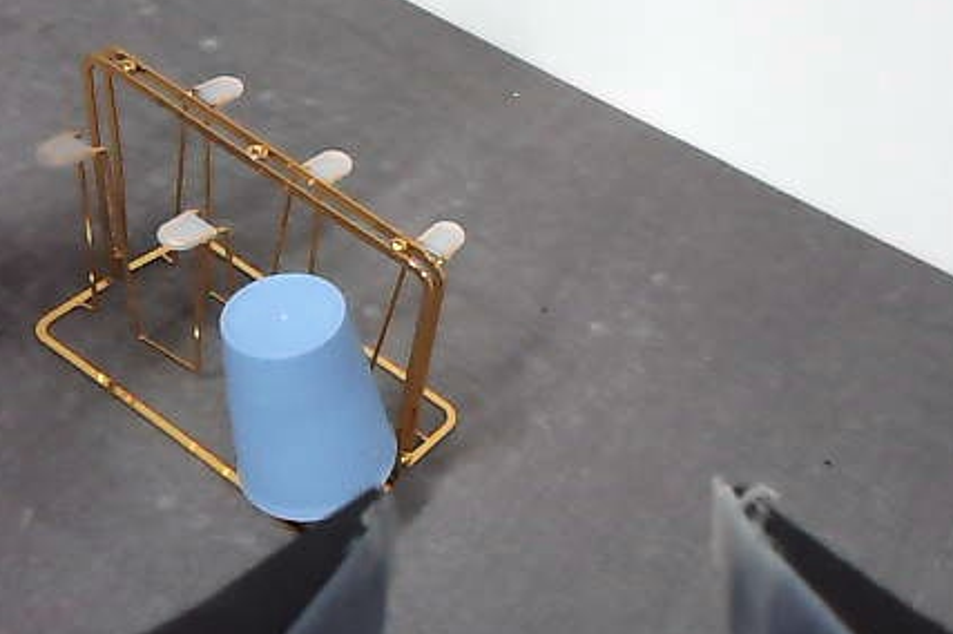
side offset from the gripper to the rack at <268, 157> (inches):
left by 6
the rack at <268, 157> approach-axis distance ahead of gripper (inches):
15
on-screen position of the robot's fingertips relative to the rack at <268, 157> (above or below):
below
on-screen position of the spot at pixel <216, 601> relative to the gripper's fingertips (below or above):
below
